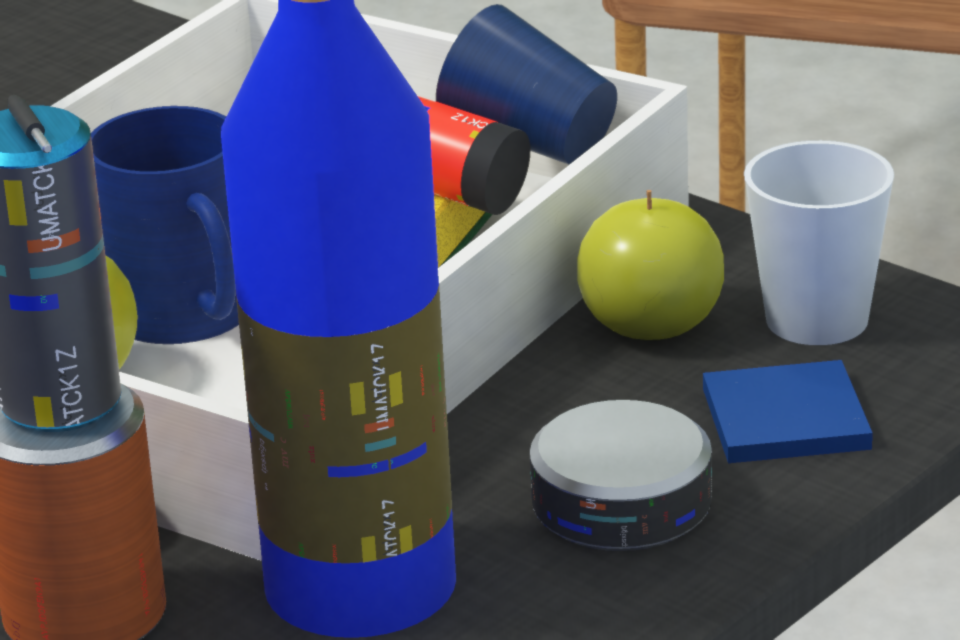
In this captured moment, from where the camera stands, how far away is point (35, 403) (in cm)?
129.5

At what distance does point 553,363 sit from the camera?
155.4cm

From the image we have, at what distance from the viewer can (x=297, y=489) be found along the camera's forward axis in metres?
1.32

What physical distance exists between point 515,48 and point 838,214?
0.715 ft

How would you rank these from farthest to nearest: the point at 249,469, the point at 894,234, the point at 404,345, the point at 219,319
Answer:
the point at 894,234 → the point at 219,319 → the point at 249,469 → the point at 404,345

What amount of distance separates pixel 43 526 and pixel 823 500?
0.37 meters

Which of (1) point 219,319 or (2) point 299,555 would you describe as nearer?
(2) point 299,555

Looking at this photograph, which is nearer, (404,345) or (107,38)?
(404,345)

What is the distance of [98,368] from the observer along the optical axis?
1297mm

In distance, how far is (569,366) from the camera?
1551 millimetres

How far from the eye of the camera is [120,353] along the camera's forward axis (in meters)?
1.52

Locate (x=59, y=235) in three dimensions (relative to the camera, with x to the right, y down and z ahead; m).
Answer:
(-0.174, -0.035, 1.257)

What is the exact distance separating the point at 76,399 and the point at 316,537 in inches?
4.83

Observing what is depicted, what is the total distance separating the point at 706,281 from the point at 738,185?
5.391 ft

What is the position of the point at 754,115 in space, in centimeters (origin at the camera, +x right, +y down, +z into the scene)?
(31.6, -23.5, 349.1)

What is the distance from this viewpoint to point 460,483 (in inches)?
57.46

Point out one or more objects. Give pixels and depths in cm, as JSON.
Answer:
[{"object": "cup", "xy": [818, 236], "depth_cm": 151.7}, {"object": "can", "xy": [621, 475], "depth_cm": 139.5}]

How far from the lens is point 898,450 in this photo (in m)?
1.47
